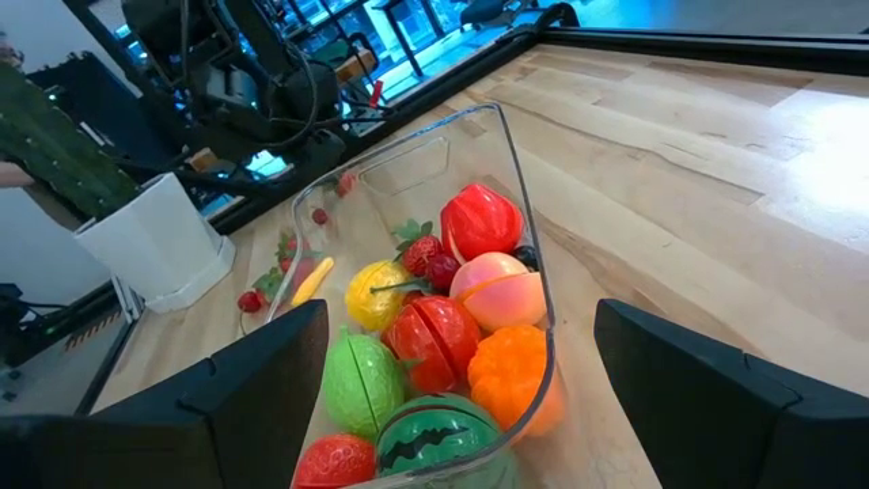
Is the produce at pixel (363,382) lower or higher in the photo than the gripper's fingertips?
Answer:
Lower
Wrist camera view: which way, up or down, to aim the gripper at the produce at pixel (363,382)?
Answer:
Down
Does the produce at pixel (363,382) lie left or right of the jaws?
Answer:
Left
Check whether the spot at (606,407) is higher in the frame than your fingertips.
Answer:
No
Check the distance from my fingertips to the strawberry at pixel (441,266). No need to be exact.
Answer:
18 cm
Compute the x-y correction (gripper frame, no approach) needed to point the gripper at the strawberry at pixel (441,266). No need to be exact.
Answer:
1 cm to the left / 6 cm down
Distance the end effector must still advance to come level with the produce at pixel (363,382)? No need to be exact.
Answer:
10 cm
